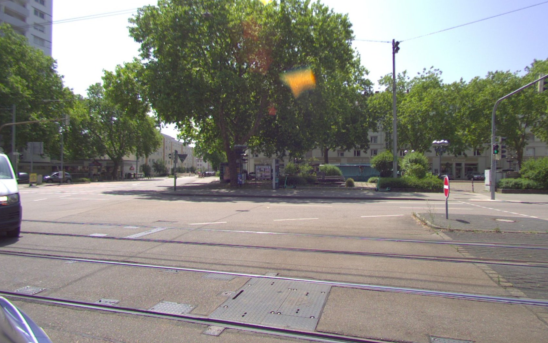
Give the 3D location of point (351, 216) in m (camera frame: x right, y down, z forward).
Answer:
(2.55, 1.43, 10.65)

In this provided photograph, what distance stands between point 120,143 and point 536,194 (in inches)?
2542

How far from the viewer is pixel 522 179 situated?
22270mm

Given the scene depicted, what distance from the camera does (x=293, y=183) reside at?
31368 mm

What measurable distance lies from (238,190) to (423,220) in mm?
17744

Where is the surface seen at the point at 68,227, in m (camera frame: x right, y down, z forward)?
(-5.31, 1.41, 8.65)

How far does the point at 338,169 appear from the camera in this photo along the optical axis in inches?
1715

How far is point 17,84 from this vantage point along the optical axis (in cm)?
4018

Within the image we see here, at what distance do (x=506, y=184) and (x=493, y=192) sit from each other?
1.60 m

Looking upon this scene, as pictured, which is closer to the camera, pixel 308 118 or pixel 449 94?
pixel 308 118

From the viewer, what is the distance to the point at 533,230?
24.8 feet

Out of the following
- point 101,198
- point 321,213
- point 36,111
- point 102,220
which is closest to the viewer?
point 102,220

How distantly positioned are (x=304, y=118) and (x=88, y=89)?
5112cm

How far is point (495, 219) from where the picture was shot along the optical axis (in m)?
9.42

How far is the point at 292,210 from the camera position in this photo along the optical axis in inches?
506

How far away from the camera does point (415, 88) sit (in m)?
51.1

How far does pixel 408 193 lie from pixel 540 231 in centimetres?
1387

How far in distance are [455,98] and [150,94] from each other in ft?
150

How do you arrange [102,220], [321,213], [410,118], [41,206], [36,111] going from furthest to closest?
[36,111]
[410,118]
[41,206]
[321,213]
[102,220]

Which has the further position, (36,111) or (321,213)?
(36,111)

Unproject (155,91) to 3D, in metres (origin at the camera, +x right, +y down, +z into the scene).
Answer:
(-8.80, -5.77, 24.26)

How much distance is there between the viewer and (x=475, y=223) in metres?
8.53

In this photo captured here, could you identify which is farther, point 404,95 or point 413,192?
point 404,95
